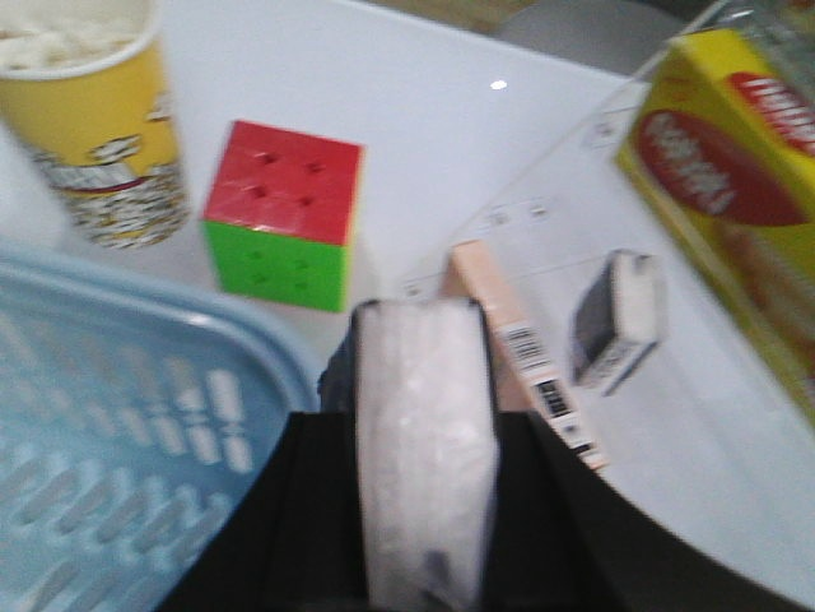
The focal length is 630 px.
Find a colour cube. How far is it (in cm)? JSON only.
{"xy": [278, 216], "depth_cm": 38.0}
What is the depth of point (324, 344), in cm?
44.0
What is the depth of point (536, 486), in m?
0.093
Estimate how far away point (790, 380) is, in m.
0.298
